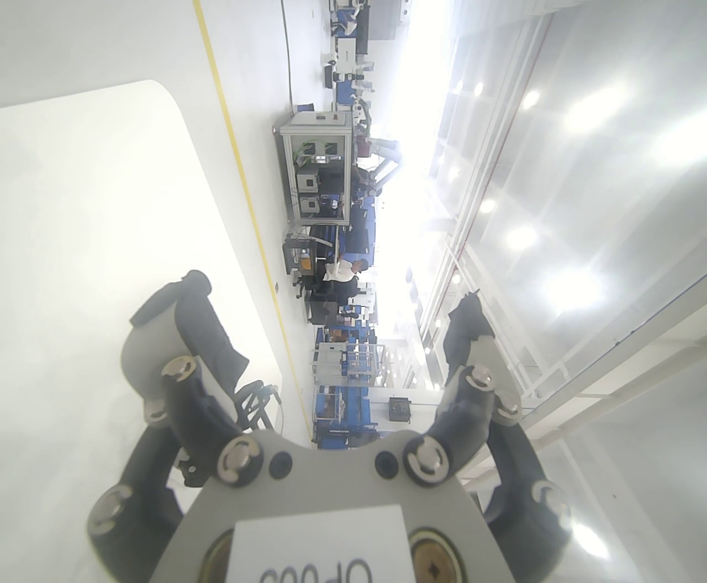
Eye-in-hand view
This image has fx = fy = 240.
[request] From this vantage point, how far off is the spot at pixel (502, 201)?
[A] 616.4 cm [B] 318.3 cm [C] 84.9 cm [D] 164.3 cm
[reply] [A] 616.4 cm
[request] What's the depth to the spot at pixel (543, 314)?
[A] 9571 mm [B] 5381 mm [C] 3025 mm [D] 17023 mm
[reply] [B] 5381 mm
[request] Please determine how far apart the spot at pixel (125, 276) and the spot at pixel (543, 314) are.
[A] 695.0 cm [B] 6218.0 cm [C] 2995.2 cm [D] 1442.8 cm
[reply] [A] 695.0 cm
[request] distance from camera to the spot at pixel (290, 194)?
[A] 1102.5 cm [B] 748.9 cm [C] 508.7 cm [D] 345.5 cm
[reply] [D] 345.5 cm
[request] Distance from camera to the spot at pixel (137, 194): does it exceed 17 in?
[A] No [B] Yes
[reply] [A] No
